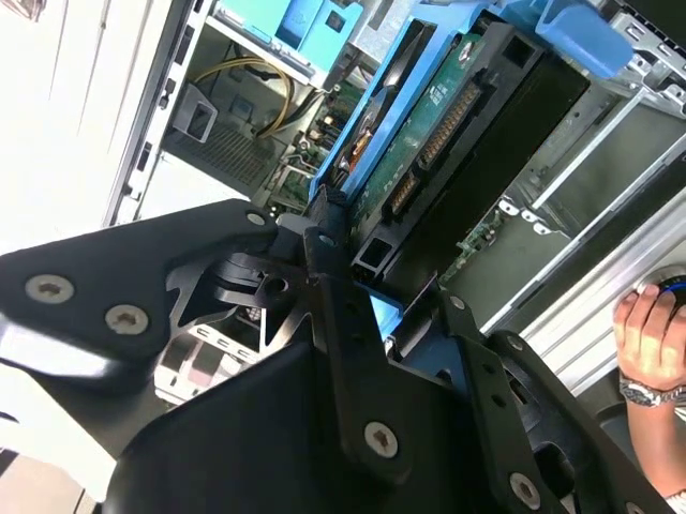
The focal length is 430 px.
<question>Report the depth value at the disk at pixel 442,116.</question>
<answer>0.110 m</answer>
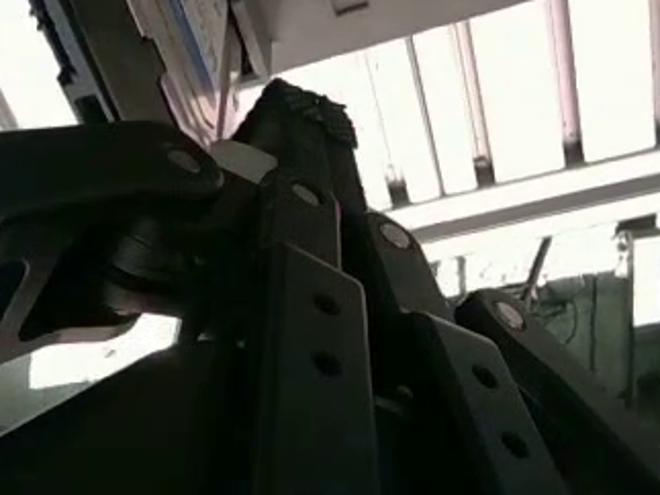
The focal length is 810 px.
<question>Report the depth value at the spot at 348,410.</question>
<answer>0.081 m</answer>
